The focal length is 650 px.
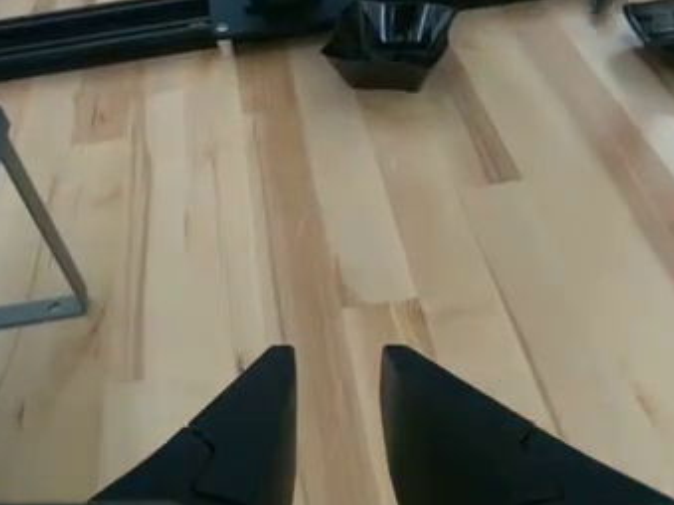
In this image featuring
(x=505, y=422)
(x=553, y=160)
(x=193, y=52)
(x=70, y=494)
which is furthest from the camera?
(x=193, y=52)

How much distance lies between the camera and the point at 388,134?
46.2cm

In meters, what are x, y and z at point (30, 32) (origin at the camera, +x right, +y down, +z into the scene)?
(-0.277, -0.199, 0.563)

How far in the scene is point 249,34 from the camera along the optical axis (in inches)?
20.77

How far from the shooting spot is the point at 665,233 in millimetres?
389

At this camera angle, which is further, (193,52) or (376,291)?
(193,52)

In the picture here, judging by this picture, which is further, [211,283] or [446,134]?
[446,134]

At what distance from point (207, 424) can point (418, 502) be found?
32 millimetres

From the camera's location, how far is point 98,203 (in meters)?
0.428

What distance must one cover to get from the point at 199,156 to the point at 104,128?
0.090 m

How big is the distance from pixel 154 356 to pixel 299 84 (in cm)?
26.0

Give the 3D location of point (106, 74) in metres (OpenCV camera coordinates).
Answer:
(-0.197, -0.152, 0.535)

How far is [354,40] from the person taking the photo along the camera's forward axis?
0.493 meters

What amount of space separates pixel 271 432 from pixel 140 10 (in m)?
0.575

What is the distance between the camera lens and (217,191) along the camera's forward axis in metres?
0.430

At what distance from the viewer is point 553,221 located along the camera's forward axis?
1.308ft

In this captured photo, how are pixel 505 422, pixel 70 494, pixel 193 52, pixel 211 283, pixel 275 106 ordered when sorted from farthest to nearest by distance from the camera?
pixel 193 52, pixel 275 106, pixel 211 283, pixel 70 494, pixel 505 422

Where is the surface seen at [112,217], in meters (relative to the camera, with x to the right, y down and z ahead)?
(-0.150, -0.023, 0.418)

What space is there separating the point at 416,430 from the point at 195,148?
15.99 inches

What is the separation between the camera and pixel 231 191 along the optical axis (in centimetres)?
42.9

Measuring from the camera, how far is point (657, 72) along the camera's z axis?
0.494m

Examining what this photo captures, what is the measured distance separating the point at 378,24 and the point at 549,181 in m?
0.183
